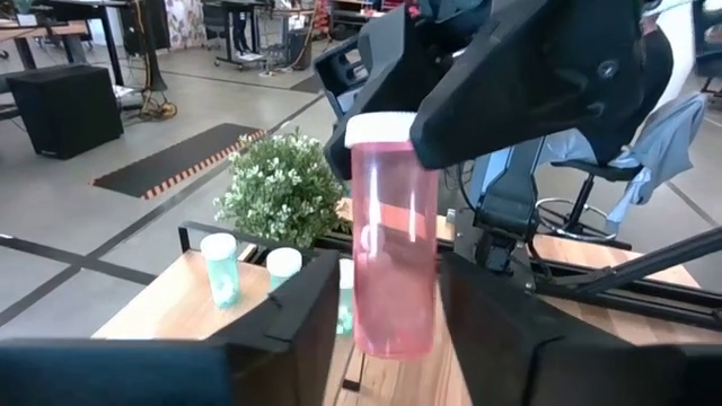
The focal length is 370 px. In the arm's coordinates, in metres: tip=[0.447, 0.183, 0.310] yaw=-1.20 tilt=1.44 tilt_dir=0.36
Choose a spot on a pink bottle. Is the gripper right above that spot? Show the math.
Pink bottle: at (395, 186)
Where the gripper would land: (397, 269)
Offset right in the image ≈ -0.003 m
Offset up in the image ≈ 0.002 m
Image right, in the arm's axes = (cos(yaw), sin(yaw)) = (cos(-1.20), sin(-1.20)) = (0.362, -0.932)
Image up, in the arm's axes = (-sin(yaw), cos(yaw)) = (0.932, 0.362)
Move = offset right × image right + offset up × image up = -0.003 × (0.362, -0.932) + 0.002 × (0.932, 0.362) = (0.001, 0.004) m
New position = tip + move = (0.447, 0.183) + (0.001, 0.004) = (0.448, 0.187) m
Distance to move = √(0.001² + 0.004²) = 0.004 m
Lined up (within 0.02 m)? 0.004 < 0.02, so yes
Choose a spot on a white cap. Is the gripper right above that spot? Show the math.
White cap: at (217, 243)
Where the gripper would land: (397, 269)
Offset right in the image ≈ -0.125 m
Offset up in the image ≈ 0.161 m
Image right, in the arm's axes = (cos(yaw), sin(yaw)) = (cos(-1.20), sin(-1.20)) = (0.362, -0.932)
Image up, in the arm's axes = (-sin(yaw), cos(yaw)) = (0.932, 0.362)
Move = offset right × image right + offset up × image up = -0.125 × (0.362, -0.932) + 0.161 × (0.932, 0.362) = (0.105, 0.175) m
New position = tip + move = (0.447, 0.183) + (0.105, 0.175) = (0.552, 0.358) m
Distance to move = √(0.105² + 0.175²) = 0.204 m
Lined up (within 0.02 m)? 0.204 ≥ 0.02, so no
